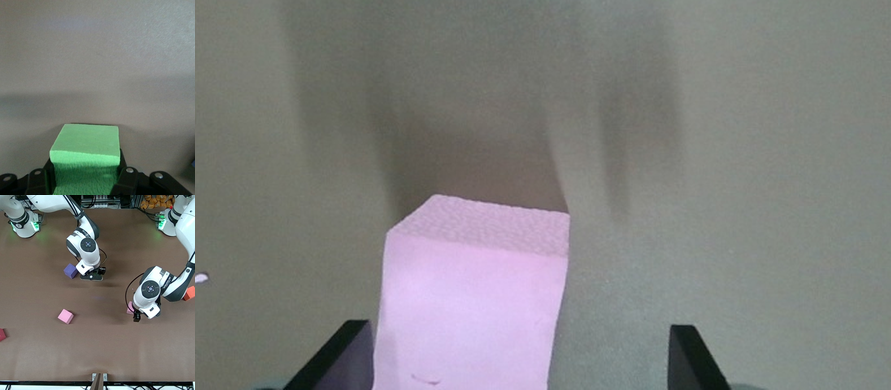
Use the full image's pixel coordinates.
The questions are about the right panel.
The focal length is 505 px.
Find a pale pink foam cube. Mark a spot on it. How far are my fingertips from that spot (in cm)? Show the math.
Where the fingertips would meet: pixel (521, 349), depth ≈ 16.4 cm
Pale pink foam cube: pixel (474, 329), depth ≈ 16.4 cm
Ahead = object depth − fingertip depth = 16.4 − 16.4 = 0.0 cm
Right of the fingertips ≈ -1.5 cm
Down from the fingertips ≈ -0.7 cm
Straight-line distance = √(ahead² + right² + down²) = √(0.0² + (-1.5)² + (-0.7)²) = 1.7 cm
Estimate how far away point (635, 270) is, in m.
0.22
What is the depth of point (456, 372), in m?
0.17
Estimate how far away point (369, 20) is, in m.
0.21
